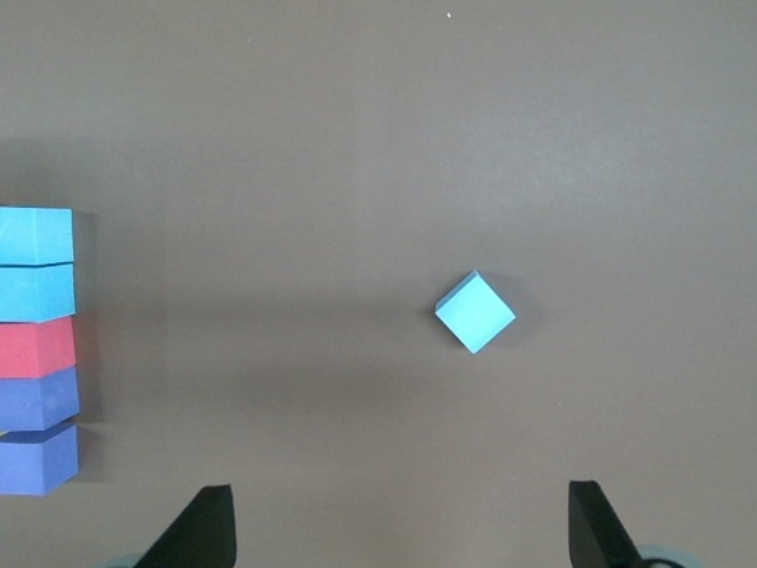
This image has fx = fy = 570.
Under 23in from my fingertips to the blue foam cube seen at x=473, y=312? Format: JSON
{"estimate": true}
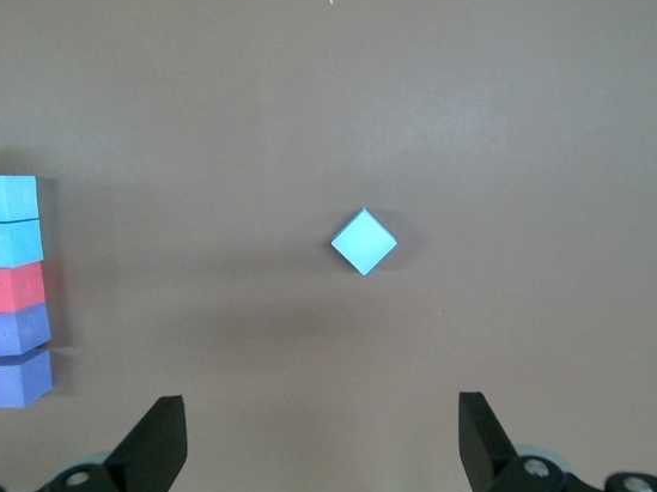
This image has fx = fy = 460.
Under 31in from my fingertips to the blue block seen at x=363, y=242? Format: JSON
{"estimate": true}
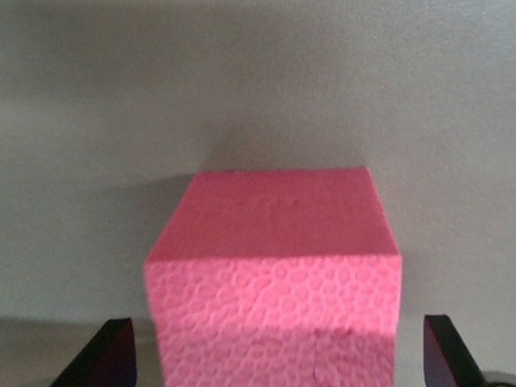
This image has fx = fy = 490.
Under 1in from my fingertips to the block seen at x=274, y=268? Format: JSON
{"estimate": false}
